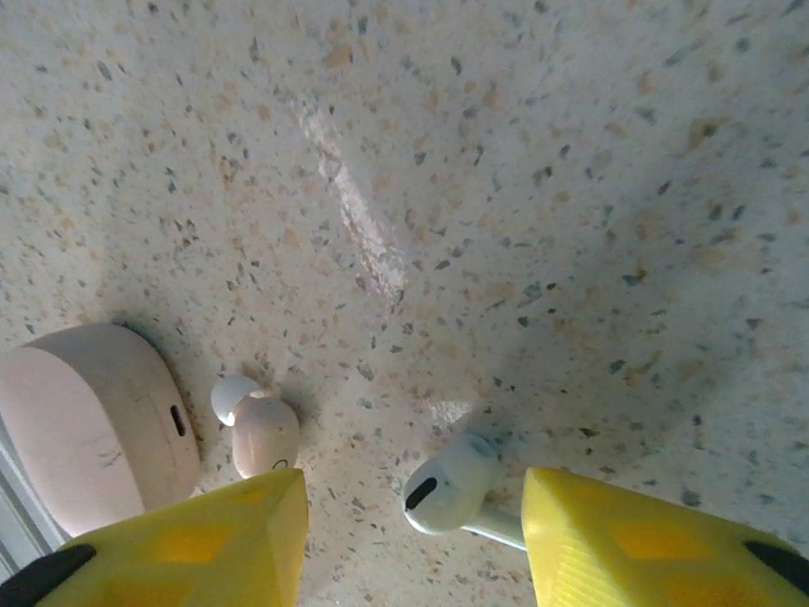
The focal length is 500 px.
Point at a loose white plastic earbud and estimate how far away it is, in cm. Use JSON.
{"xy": [449, 487], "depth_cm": 10.4}
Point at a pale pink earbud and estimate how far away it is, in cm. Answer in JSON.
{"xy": [259, 433], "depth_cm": 11.5}
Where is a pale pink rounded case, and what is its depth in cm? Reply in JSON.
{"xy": [89, 436], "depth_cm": 11.8}
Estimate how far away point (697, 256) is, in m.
0.083
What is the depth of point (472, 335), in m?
0.101
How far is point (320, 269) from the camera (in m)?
0.108
